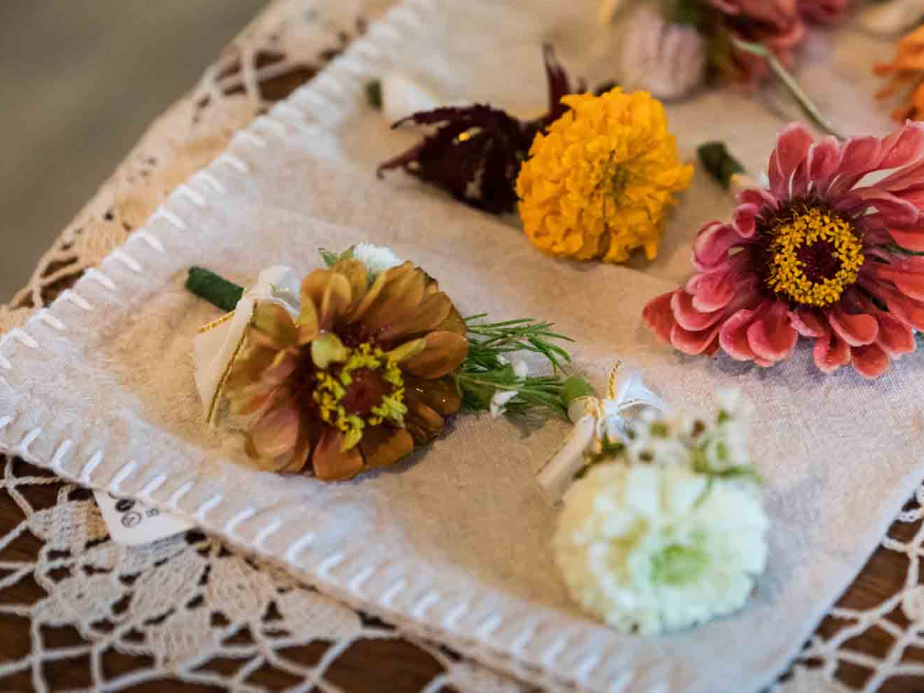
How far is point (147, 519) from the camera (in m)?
0.56
